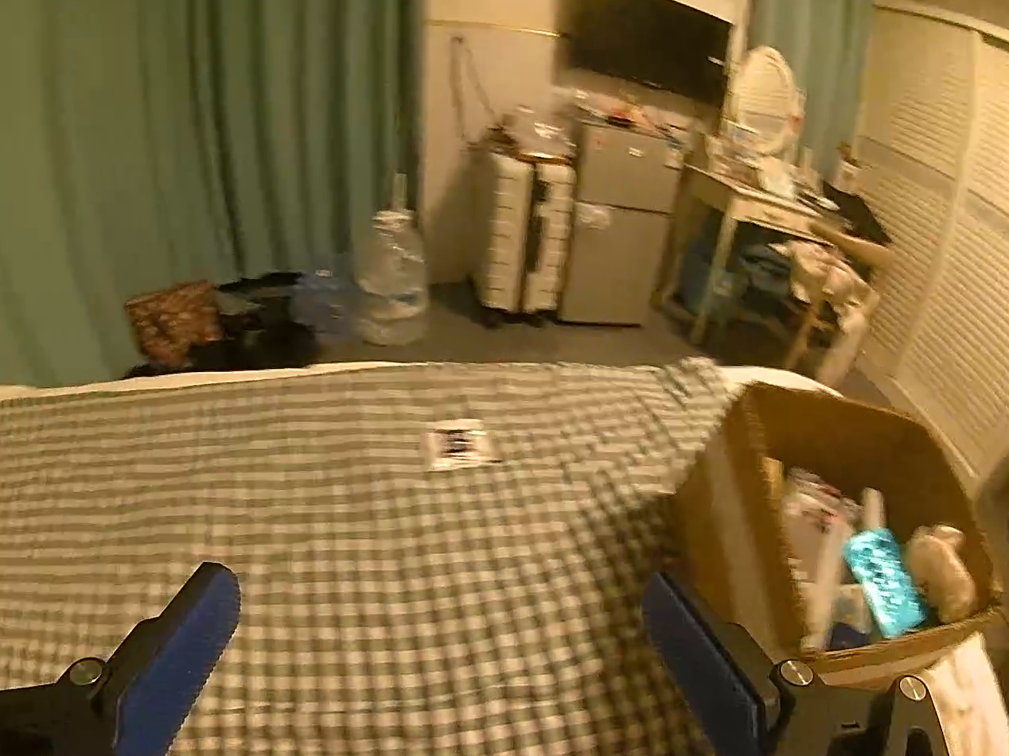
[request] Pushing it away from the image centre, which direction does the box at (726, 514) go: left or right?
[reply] right
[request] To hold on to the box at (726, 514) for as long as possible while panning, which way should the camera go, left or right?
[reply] right
